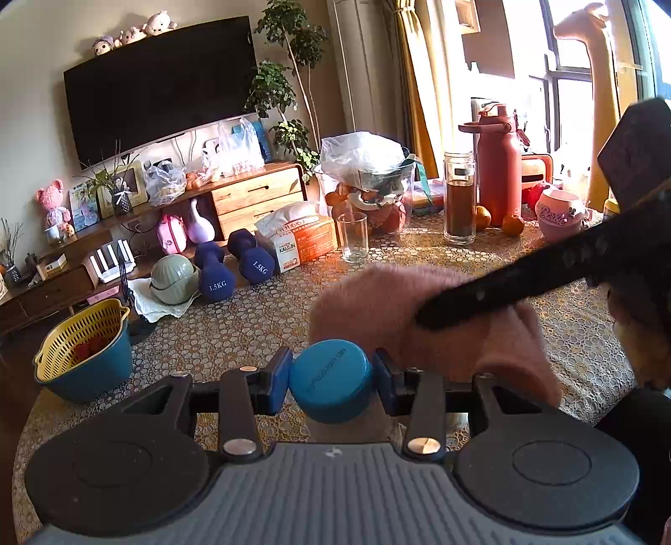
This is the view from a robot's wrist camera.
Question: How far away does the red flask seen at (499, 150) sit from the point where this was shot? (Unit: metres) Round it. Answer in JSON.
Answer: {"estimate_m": 0.53}

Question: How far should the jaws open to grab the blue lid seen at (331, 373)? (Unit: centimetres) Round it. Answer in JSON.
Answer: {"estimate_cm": 3}

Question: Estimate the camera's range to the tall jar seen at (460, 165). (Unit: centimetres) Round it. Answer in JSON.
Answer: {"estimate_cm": 48}

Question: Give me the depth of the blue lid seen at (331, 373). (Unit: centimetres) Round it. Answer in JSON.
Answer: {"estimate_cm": 12}

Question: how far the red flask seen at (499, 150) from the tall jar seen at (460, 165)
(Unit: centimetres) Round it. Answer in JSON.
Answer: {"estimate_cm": 14}

